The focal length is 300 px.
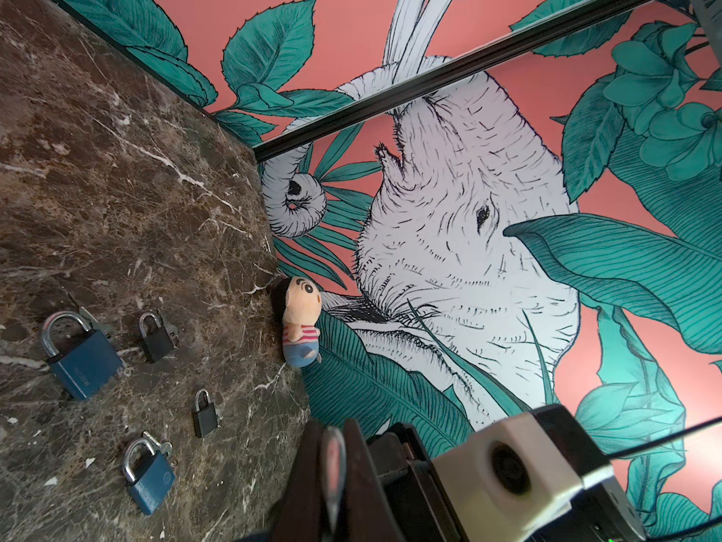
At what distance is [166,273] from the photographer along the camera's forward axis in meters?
0.370

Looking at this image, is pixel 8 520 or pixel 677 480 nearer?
pixel 8 520

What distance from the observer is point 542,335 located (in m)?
0.682

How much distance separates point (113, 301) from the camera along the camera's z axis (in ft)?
0.966

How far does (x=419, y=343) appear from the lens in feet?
2.389

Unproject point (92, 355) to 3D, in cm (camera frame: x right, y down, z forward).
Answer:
(-23.9, 7.0, 24.9)

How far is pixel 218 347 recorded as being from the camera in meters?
0.439

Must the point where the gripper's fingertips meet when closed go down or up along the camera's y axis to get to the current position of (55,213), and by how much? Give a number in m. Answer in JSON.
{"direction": "up", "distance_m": 0.098}

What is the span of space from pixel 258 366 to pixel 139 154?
1.175 feet

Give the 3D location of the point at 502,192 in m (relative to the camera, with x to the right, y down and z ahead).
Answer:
(0.305, -0.163, 0.699)

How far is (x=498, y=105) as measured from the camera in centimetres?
70.4

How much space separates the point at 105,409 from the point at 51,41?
36.2 centimetres

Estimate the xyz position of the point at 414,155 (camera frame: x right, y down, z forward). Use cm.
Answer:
(12.3, -25.9, 73.6)

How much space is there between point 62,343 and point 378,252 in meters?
0.596

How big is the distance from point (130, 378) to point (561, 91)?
89.2 centimetres

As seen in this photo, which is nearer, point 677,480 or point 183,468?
point 183,468

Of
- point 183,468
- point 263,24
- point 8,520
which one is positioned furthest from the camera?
point 263,24

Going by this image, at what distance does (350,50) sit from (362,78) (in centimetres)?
8.7

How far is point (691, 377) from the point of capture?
0.635m

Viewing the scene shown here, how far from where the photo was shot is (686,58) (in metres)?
0.642

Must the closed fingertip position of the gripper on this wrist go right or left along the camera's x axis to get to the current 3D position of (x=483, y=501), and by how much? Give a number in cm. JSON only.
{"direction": "right", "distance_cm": 7.0}

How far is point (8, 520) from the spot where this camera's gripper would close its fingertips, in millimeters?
274

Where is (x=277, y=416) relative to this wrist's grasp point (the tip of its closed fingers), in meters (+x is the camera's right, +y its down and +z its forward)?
(-0.145, 0.201, 0.459)

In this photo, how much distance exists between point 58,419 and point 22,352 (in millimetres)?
59

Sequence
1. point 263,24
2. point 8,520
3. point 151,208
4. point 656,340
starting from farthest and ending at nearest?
point 656,340, point 263,24, point 151,208, point 8,520

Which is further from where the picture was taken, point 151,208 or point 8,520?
point 151,208

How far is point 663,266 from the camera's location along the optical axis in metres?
0.640
